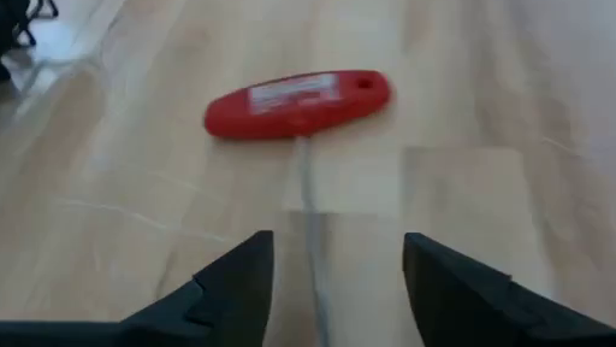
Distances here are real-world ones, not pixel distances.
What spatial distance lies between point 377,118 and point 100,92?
0.144m

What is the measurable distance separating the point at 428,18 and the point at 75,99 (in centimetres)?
18.7

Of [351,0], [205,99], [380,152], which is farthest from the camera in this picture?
[351,0]

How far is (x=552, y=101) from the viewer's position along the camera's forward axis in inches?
6.15

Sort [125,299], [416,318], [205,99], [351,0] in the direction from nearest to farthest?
[416,318], [125,299], [205,99], [351,0]

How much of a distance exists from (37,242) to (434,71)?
0.599 feet

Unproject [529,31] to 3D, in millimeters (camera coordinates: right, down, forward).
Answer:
(103, -66, 182)

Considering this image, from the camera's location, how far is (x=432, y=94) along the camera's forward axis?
0.168 metres

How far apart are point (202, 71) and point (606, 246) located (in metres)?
0.183

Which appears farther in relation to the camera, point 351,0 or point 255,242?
point 351,0

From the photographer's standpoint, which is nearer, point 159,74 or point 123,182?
point 123,182

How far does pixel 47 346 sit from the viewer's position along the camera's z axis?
0.113 feet

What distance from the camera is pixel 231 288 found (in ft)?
0.231

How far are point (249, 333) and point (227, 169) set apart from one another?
9.2cm

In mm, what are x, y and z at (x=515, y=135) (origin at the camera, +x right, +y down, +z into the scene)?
(80, -15, 150)

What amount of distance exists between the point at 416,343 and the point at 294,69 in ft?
0.436

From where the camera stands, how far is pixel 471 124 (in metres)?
0.156

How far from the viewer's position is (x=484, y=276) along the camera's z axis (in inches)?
2.98

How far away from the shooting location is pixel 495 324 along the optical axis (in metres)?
0.063

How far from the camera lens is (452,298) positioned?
77mm

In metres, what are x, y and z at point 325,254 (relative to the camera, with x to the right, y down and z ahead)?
(0.006, 0.028, 0.133)

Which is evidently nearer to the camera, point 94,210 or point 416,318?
point 416,318

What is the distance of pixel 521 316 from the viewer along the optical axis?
2.39 inches
